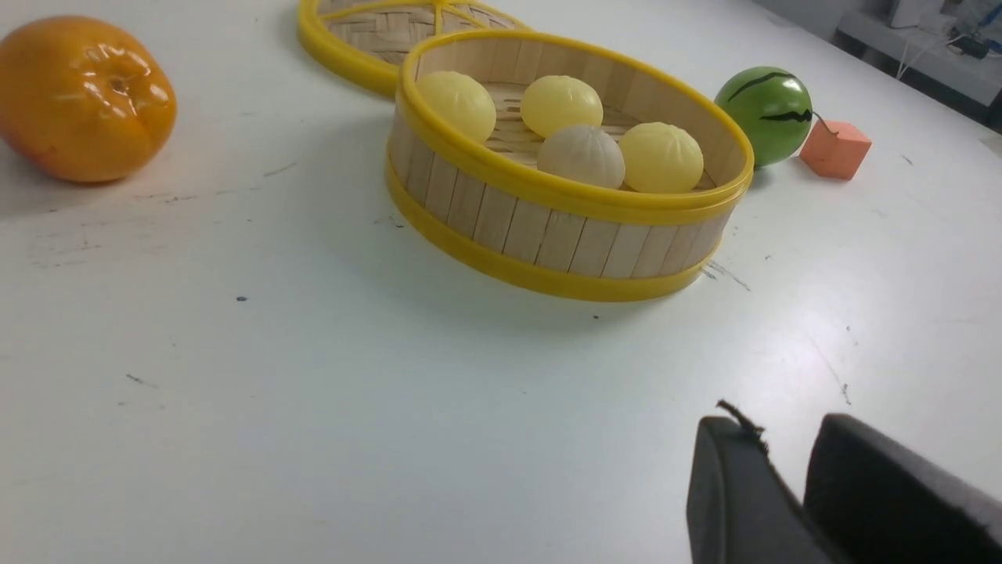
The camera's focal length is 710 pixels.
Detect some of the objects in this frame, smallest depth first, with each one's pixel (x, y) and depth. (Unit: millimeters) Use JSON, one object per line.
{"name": "orange tomato", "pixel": [81, 99], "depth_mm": 324}
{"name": "bamboo steamer basket", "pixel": [487, 206], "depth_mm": 367}
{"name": "yellow bun", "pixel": [463, 103], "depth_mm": 408}
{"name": "yellow bun", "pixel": [658, 157], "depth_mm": 425}
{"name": "yellow bun", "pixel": [553, 103], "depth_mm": 456}
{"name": "green striped watermelon", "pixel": [773, 107], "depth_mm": 528}
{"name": "bamboo steamer basket", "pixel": [365, 43], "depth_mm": 537}
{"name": "orange block", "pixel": [832, 150], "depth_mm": 585}

